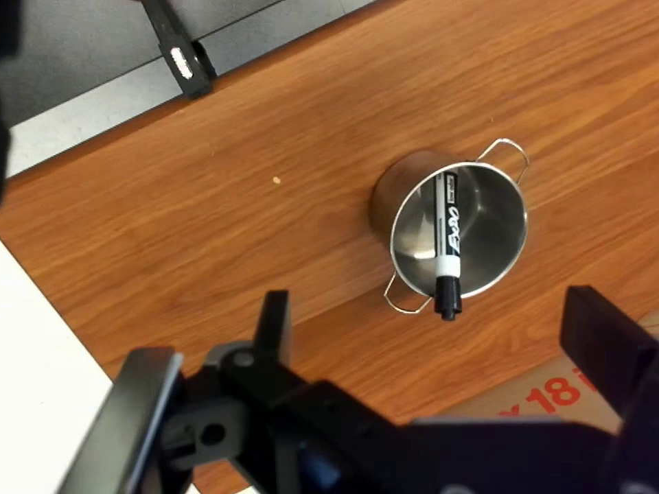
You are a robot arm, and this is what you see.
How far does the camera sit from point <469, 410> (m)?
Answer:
0.445 metres
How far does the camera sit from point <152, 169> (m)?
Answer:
0.348 metres
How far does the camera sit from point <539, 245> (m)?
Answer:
0.411 metres
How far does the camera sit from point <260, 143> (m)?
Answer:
0.352 metres
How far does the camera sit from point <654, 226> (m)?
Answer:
0.421 metres
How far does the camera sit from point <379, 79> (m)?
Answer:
0.347 metres
